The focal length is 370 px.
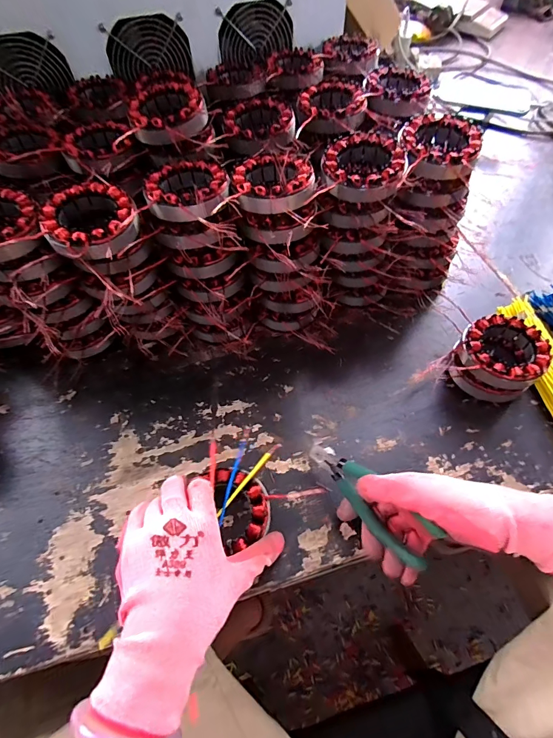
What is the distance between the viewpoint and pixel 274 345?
0.49 metres

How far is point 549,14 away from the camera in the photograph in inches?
42.07

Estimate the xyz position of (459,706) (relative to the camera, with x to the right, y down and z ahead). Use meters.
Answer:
(0.192, 0.354, 0.384)

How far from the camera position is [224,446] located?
1.347ft

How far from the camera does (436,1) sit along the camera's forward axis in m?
1.06

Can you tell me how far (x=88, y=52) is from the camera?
19.57 inches

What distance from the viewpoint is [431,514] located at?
0.27 meters

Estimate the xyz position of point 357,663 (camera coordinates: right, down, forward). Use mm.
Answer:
(163, 592, 736)

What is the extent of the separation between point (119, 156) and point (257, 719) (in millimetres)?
629

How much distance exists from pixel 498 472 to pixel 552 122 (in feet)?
2.70

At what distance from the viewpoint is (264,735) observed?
37.9 centimetres

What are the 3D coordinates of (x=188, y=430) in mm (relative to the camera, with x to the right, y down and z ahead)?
(-102, 71, 422)

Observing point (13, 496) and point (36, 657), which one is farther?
point (13, 496)

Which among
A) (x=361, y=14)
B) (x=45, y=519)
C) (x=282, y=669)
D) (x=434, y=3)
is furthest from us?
(x=434, y=3)

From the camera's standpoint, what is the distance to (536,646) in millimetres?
391

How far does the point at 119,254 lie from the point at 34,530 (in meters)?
0.28

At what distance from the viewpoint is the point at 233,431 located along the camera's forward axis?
16.54 inches

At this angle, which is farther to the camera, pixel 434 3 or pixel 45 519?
pixel 434 3

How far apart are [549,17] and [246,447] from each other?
60.10 inches

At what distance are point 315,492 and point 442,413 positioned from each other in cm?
17.9

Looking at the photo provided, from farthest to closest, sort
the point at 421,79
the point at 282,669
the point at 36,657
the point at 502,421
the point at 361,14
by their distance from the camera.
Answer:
the point at 361,14
the point at 282,669
the point at 421,79
the point at 502,421
the point at 36,657

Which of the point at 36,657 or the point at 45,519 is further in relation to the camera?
the point at 45,519

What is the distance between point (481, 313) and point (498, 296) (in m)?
0.04
